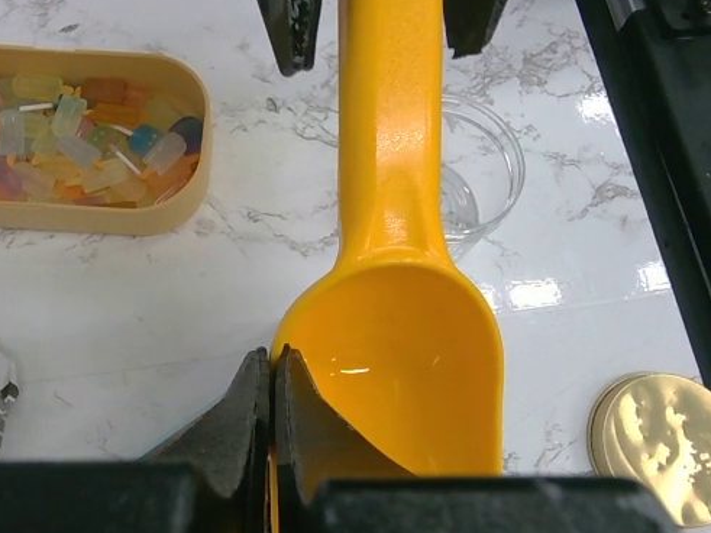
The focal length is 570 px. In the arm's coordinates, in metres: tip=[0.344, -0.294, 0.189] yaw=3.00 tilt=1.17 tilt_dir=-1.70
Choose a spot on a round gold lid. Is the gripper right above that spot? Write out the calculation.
Round gold lid: pixel (663, 432)
Spot straight below the gripper: (287, 416)
Gap right in the image ≈ 0.210 m
Gap up in the image ≈ -0.011 m
Image right, in the arm's axes = (cos(yaw), sin(yaw)) = (cos(3.00), sin(3.00)) = (-0.990, 0.141)
Image up, in the arm's axes = (-sin(yaw), cos(yaw)) = (-0.141, -0.990)
Move = gap right × image right + gap up × image up = 0.210 × (-0.990, 0.141) + (-0.011) × (-0.141, -0.990) = (-0.206, 0.040) m
New position = tip + move = (0.344, -0.294) + (-0.206, 0.040) = (0.138, -0.254) m
Distance to move = √((-0.206)² + 0.040²) = 0.210 m
Lined up (within 0.02 m)? 0.210 ≥ 0.02, so no
